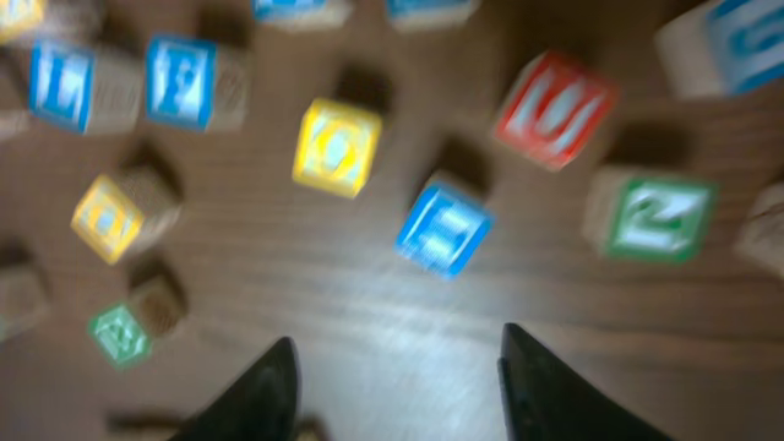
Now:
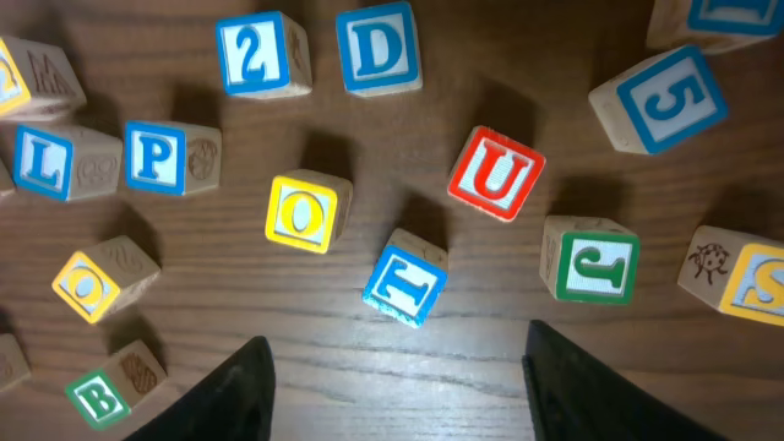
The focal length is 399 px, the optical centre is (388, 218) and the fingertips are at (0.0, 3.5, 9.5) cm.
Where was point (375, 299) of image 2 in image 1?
[408, 246]
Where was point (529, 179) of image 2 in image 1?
[594, 117]
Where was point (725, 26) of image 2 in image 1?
out of view
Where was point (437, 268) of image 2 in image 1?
[481, 214]
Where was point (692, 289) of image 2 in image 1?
[752, 252]
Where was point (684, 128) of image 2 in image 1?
[771, 67]
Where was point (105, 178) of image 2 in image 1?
[125, 108]
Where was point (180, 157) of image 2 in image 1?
[208, 78]
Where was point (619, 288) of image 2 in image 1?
[678, 244]
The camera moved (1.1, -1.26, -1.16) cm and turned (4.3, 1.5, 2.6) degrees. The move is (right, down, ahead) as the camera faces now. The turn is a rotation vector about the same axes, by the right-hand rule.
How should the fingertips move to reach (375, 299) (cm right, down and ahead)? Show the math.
In image 1: (408, 246)
Lens distortion: small
Without the rotation = (408, 246) rotated by (-4.3, -1.5, -2.6) degrees = (400, 276)
Disparity in x = 400 − 375 = 25 px
Pixels from centre = 400 − 388 = 12 px
Depth = (focal length × move right − pixels from centre × move ahead) / disparity = (399 × 1.1 − 12 × (-1.16)) / 25 = (438.9 − (-13.92)) / 25 = 452.82 / 25 = 18.1 cm
Right of the camera = (x − centre x) × depth / focal length = (375 − 388) × 18.1 / 399 = -0.6 cm
Down from the camera = (y − centre y) × depth / focal length = (299 − 218) × 18.1 / 399 = 3.7 cm
Offset = (right, down, depth) − fingertips = (-0.6, 3.7, 18.1) − (0.0, 3.5, 9.5) = (-0.6, 0.2, 8.6) cm
Between the fingers? no
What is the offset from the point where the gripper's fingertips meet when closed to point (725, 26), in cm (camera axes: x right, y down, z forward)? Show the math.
In image 1: out of view, so can't triangulate
Estimated depth ≈ 13.7 cm
Right of the camera ≈ 11.7 cm
Down from the camera ≈ -6.7 cm
Offset = (right, down, depth) − fingertips = (11.7, -6.7, 13.7) − (0.0, 3.5, 9.5) = (11.7, -10.2, 4.2) cm
Between the fingers? no
